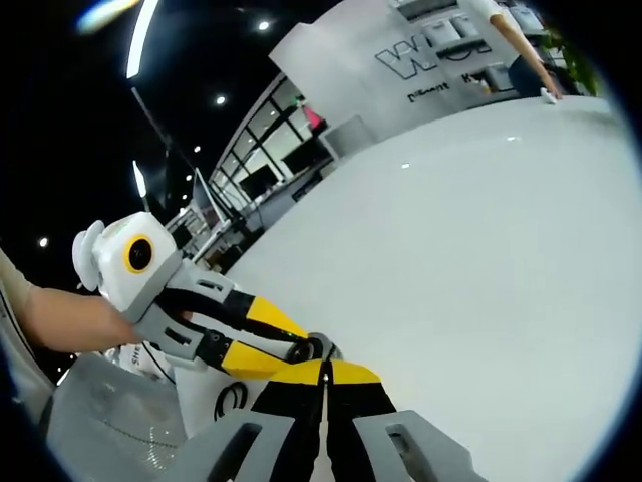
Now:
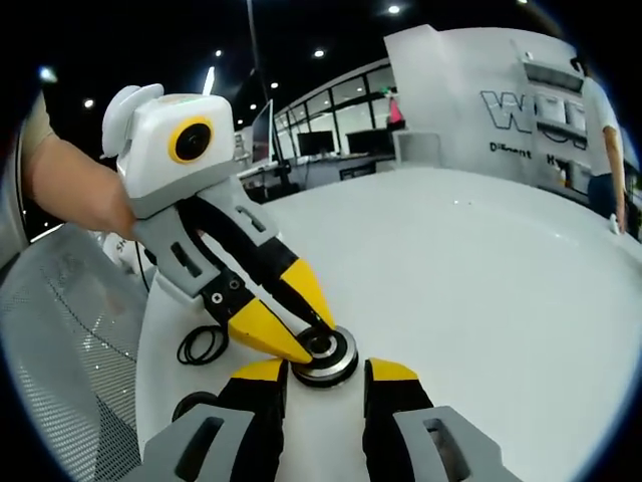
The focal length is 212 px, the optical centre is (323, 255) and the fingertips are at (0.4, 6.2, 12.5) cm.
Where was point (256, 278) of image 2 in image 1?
[236, 326]
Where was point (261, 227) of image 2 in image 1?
[220, 287]
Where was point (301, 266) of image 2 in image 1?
[259, 302]
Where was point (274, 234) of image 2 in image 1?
[231, 288]
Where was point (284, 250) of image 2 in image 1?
[242, 296]
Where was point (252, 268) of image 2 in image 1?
[229, 321]
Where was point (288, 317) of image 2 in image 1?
[272, 344]
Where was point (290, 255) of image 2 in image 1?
[247, 297]
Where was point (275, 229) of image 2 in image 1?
[230, 284]
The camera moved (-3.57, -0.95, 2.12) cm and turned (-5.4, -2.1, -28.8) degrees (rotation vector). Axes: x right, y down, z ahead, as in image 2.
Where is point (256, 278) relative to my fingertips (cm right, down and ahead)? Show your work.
Match in image 1: (236, 326)
Lens distortion: too large to triangulate
Depth by eye ≈ 13.5 cm
Right of the camera = (x − centre x) × depth ÷ focal length = (256 − 323) × 13.5 ÷ 212 = -4.3 cm
Down from the camera = (y − centre y) × depth ÷ focal length = (278 − 255) × 13.5 ÷ 212 = 1.5 cm
From the fingertips = (right, down, depth) − fingertips = (-4.3, 1.5, 13.5) − (0.4, 6.2, 12.5) = (-4.7, -4.7, 1.0) cm
Would closing now pinch that exact spot? no
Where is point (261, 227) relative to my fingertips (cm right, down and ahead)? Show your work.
Match in image 1: (220, 287)
Lens distortion: too large to triangulate
Depth by eye ≈ 13.4 cm
Right of the camera ≈ -4.1 cm
Down from the camera ≈ -1.8 cm
From the fingertips = (right, down, depth) − fingertips = (-4.1, -1.8, 13.4) − (0.4, 6.2, 12.5) = (-4.5, -8.0, 0.9) cm
Would closing now pinch that exact spot? no
